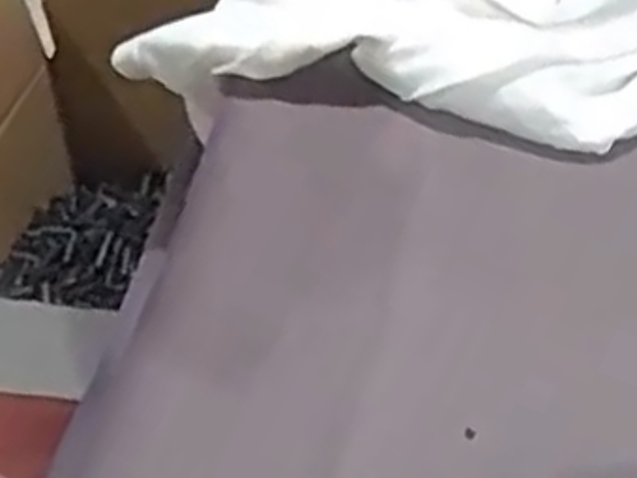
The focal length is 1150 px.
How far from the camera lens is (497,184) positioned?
1.290 feet

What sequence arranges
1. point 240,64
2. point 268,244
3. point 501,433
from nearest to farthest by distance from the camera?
point 501,433, point 268,244, point 240,64

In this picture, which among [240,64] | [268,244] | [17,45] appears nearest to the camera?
[268,244]

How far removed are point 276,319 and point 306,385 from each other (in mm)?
28

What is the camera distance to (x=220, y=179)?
395 millimetres

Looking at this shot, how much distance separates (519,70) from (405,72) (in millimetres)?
42

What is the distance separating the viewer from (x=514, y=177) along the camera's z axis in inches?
15.53

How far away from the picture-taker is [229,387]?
1.138ft

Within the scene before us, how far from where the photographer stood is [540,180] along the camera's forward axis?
393mm

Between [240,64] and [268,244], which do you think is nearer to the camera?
[268,244]

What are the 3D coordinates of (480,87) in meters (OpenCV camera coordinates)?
(0.057, -0.054, 0.404)

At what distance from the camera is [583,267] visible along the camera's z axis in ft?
1.197

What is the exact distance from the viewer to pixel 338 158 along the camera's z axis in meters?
0.404

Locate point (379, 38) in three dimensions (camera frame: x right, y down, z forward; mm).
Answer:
(22, -73, 416)

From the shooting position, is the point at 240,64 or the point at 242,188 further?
the point at 240,64

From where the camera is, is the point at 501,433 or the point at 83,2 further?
the point at 83,2

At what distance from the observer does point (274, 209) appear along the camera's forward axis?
38.9 cm

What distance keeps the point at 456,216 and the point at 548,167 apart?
0.040 m

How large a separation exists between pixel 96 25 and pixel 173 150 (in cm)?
13.4

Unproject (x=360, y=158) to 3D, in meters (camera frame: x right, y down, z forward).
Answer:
(0.015, -0.028, 0.403)

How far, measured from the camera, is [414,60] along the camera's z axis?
0.410 m

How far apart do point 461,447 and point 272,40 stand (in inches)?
6.97
